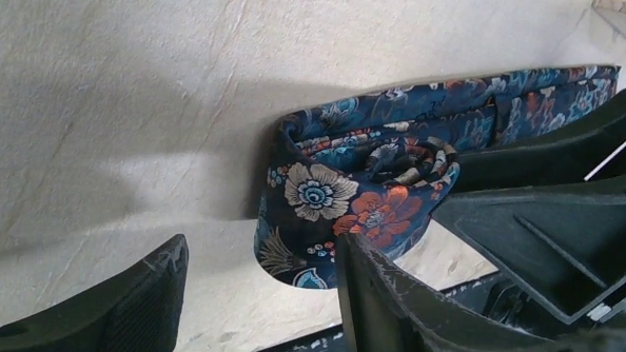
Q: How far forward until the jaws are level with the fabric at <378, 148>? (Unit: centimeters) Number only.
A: 5.4
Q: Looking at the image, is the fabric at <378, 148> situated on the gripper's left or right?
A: right
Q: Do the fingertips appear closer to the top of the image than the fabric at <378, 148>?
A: no
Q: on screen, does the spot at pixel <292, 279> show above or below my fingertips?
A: below
